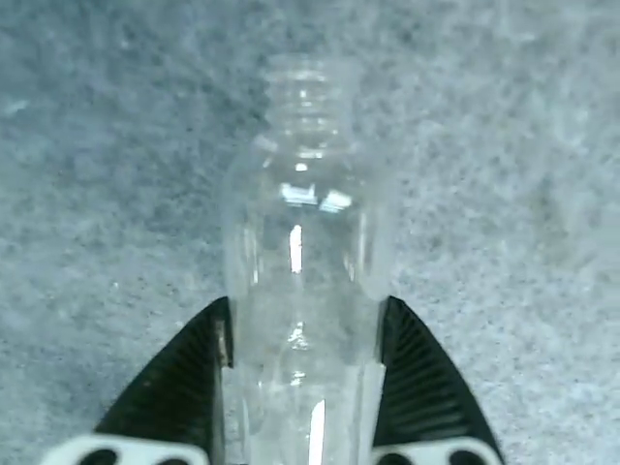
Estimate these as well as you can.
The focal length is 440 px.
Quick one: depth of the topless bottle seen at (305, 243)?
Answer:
Roughly 12.0 cm from the viewpoint.
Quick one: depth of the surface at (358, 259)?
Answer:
Roughly 12.2 cm from the viewpoint.
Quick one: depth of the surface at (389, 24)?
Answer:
Roughly 10.2 cm from the viewpoint.
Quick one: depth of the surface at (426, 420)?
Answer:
Roughly 8.4 cm from the viewpoint.
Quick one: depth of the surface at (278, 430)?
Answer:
Roughly 14.9 cm from the viewpoint.
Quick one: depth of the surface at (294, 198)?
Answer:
Roughly 11.5 cm from the viewpoint.
